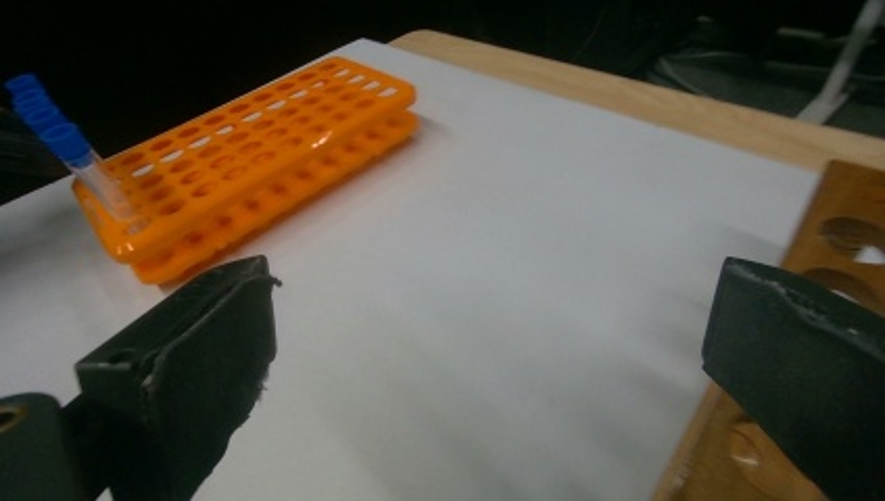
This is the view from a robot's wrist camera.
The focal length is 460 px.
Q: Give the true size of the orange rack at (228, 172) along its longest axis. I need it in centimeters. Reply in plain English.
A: I'd guess 23.8 cm.
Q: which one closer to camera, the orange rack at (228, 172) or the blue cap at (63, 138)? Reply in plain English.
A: The nearer one is the blue cap.
